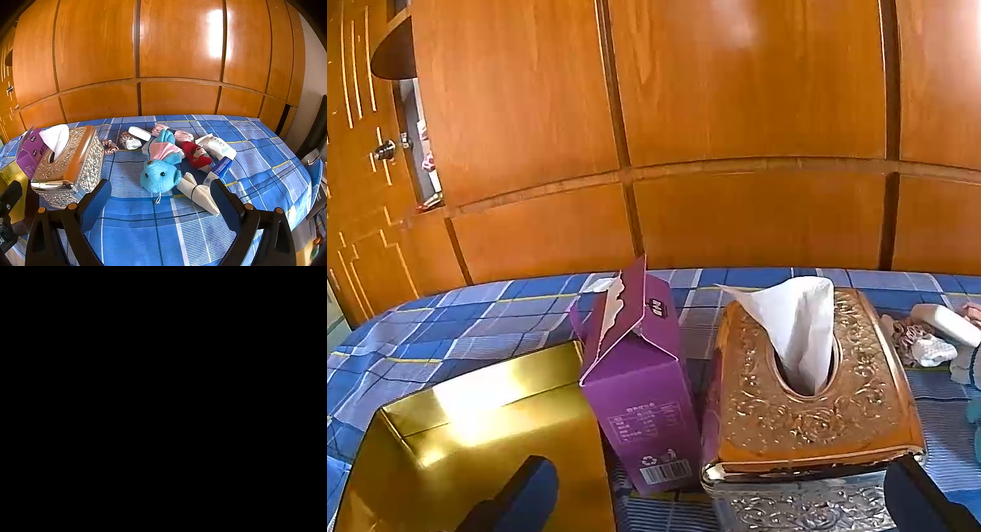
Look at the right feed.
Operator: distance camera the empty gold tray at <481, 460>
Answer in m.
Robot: 0.327 m
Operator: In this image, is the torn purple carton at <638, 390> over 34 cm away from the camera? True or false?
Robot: False
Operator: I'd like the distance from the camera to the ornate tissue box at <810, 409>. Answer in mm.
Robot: 178 mm
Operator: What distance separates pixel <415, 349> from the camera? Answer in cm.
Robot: 56.7 cm
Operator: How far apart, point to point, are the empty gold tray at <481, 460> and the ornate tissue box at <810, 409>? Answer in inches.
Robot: 12.5 in
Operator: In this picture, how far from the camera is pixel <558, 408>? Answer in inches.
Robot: 14.7 in
